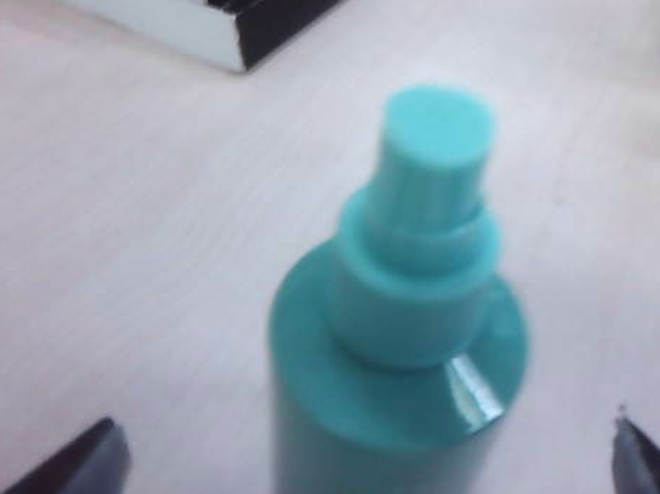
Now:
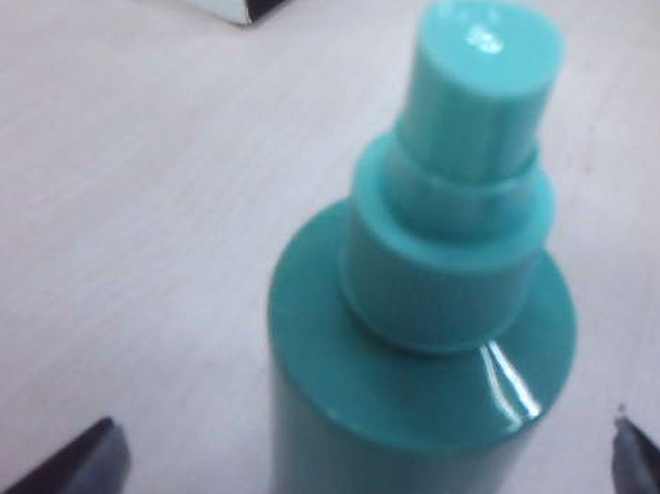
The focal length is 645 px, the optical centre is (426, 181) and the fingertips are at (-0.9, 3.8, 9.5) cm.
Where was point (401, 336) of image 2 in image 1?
[377, 355]
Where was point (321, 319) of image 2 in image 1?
[311, 343]
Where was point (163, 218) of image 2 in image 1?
[168, 254]
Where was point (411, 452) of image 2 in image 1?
[388, 451]
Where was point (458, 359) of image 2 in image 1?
[425, 373]
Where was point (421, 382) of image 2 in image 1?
[395, 392]
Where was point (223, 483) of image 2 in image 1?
[229, 491]
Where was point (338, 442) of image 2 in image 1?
[328, 444]
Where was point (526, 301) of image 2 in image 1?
[483, 323]
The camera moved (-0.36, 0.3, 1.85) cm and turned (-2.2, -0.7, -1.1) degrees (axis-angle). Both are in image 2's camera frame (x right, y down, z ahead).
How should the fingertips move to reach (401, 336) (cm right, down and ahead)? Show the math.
Same point in image 1: (377, 355)
Lens distortion: small
Without the rotation = (377, 355) rotated by (2.2, 0.7, 1.1) degrees = (382, 328)
Parallax in x = 382 − 401 = -19 px
Pixels from centre = 382 − 426 = -44 px
Depth = (focal length × move right − pixels from centre × move ahead) ÷ parallax = (645 × (-0.36) − (-44) × 1.85) ÷ (-19) = (-232.2 − (-81.4)) ÷ (-19) = -150.8 ÷ (-19) = 7.9 cm
Right of the camera = (x − centre x) × depth ÷ focal length = (401 − 426) × 7.9 ÷ 645 = -0.3 cm
Down from the camera = (y − centre y) × depth ÷ focal length = (336 − 181) × 7.9 ÷ 645 = 1.9 cm
From the fingertips = (right, down, depth) − fingertips = (-0.3, 1.9, 7.9) − (-0.9, 3.8, 9.5) = (0.6, -1.9, -1.6) cm
Between the fingers? no
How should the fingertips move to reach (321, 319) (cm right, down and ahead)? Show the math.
Same point in image 1: (311, 343)
Lens distortion: small
Without the rotation = (311, 343) rotated by (2.2, 0.7, 1.1) degrees = (317, 314)
Parallax in y = 314 − 319 = -5 px, too small to triangulate
Depth by eye ≈ 8.6 cm
Right of the camera = (x − centre x) × depth ÷ focal length = (321 − 426) × 8.6 ÷ 645 = -1.4 cm
Down from the camera = (y − centre y) × depth ÷ focal length = (319 − 181) × 8.6 ÷ 645 = 1.8 cm
From the fingertips = (right, down, depth) − fingertips = (-1.4, 1.8, 8.6) − (-0.9, 3.8, 9.5) = (-0.5, -2.0, -0.9) cm
Between the fingers? no
